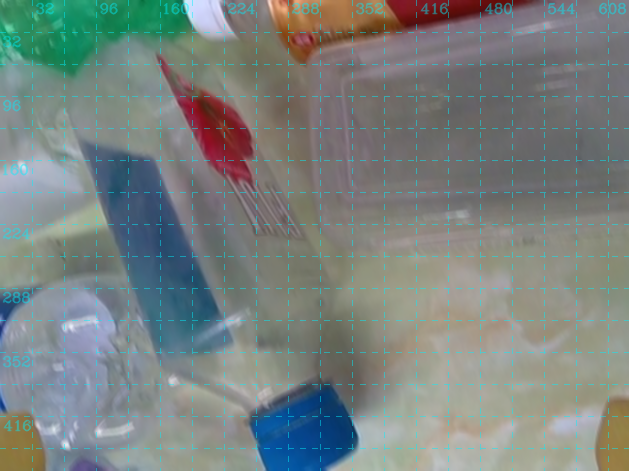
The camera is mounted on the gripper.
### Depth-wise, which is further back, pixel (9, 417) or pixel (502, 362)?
Pixel (502, 362), it's more distant.

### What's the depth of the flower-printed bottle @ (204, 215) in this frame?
Roughly 17 centimeters.

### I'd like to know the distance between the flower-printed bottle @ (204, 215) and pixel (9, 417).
About 9 centimeters apart.

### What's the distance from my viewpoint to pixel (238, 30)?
Pixel (238, 30) sits about 20 centimeters away.

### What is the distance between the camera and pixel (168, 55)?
Approximately 19 centimeters.

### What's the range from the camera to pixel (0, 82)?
Roughly 22 centimeters.

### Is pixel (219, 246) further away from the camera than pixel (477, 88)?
yes

